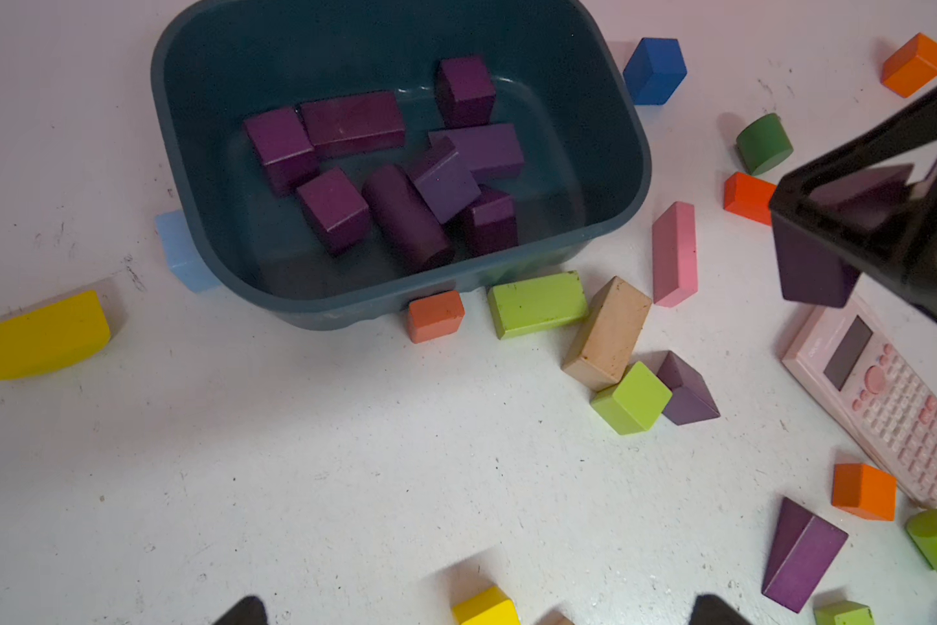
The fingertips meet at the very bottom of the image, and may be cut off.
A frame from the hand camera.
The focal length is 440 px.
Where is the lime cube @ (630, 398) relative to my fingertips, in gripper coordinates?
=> right: 0.090 m, down: 0.037 m and forward: 0.160 m
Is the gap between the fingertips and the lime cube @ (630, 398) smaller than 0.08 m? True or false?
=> false
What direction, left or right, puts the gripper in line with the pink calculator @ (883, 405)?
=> right
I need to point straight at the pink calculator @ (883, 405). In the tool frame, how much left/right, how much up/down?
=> right: 0.290 m and down: 0.069 m
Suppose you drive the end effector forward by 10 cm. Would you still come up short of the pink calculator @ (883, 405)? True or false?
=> true
